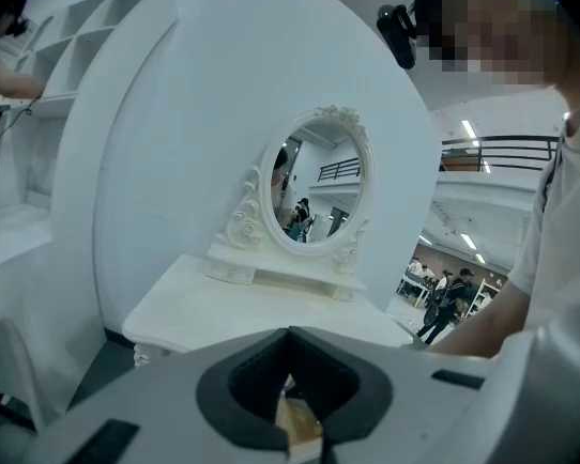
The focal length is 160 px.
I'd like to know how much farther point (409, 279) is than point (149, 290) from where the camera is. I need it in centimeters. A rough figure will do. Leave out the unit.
363

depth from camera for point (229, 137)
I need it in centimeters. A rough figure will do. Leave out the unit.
59

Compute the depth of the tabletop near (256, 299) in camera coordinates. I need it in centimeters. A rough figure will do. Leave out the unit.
50

